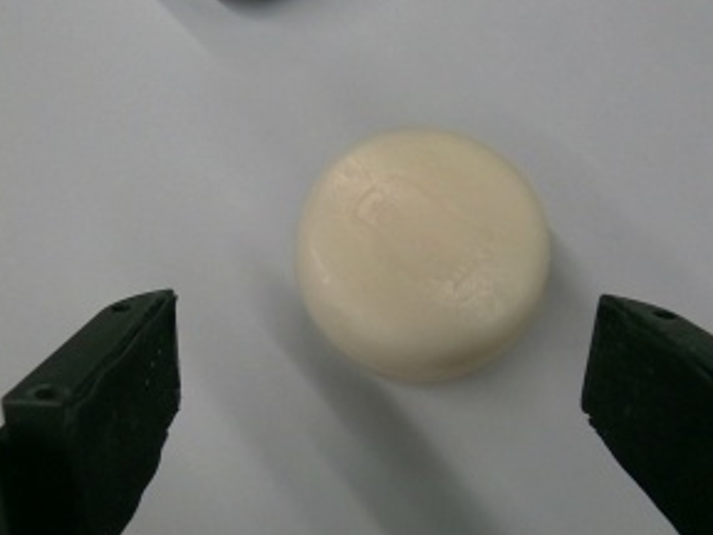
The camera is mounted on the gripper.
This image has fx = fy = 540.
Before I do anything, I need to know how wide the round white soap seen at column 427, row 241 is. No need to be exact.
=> Around 0.06 metres.
